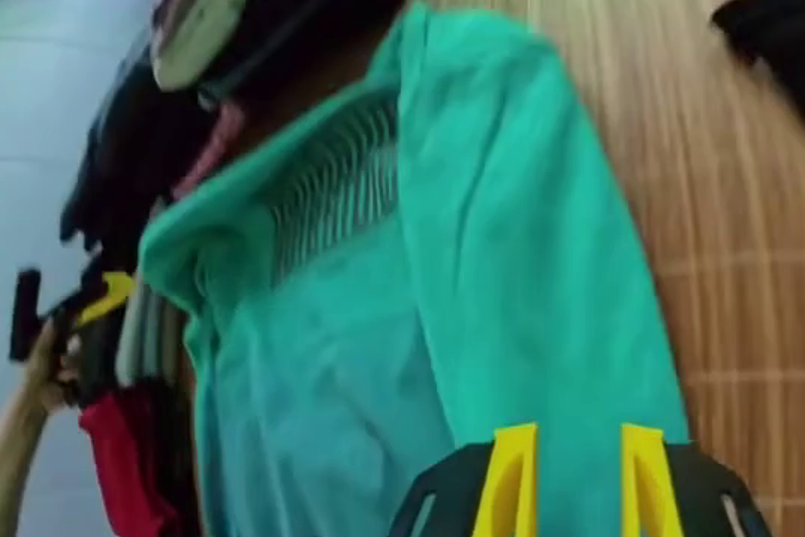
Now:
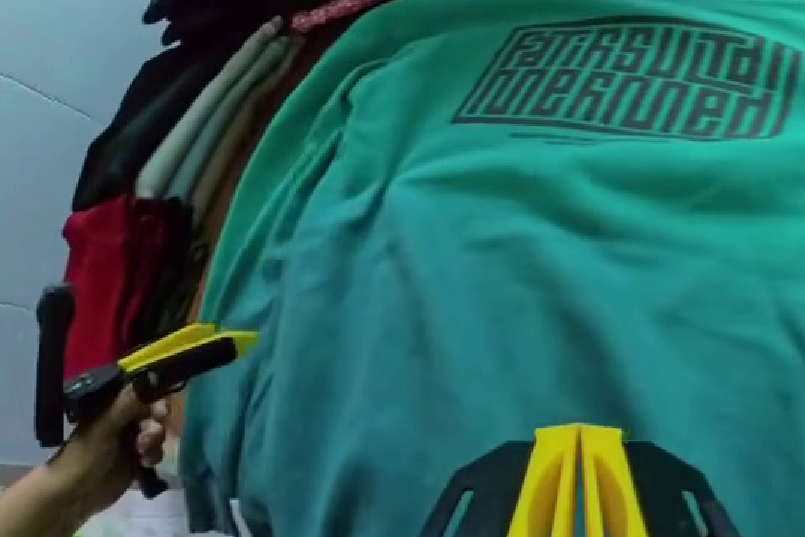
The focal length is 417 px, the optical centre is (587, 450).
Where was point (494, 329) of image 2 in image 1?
[329, 416]
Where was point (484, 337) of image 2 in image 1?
[326, 423]
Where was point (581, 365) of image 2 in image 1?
[373, 424]
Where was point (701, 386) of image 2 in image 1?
[436, 412]
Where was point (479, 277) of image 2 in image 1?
[313, 381]
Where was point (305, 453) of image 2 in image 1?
[271, 534]
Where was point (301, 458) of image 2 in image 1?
out of view
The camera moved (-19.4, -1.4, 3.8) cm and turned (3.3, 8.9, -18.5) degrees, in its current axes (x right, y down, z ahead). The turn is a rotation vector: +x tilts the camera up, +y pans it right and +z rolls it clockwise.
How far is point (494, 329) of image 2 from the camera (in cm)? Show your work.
Same point in image 1: (329, 416)
Lens distortion: too large to triangulate
Depth by eye: about 25.0 cm
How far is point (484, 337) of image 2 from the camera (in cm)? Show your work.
Same point in image 1: (326, 423)
Lens distortion: too large to triangulate
Depth by eye: about 25.1 cm
